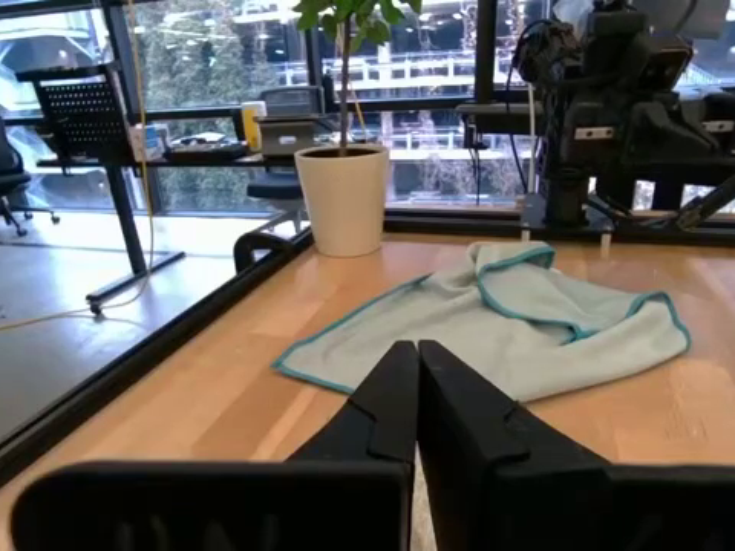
jaw tips to the light grey towel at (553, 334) forward along the gripper's axis:
316 millimeters.
gripper lateral delta to the light grey towel:
Right 156 millimeters.
